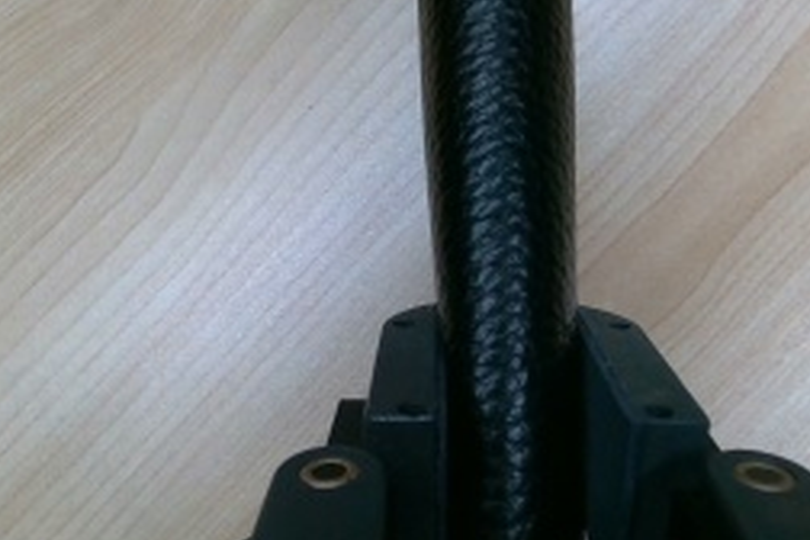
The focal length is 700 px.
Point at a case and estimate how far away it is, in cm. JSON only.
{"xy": [496, 181], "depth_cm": 9.4}
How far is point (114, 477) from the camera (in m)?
0.19
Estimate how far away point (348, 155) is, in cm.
18.8
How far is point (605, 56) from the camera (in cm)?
18.1
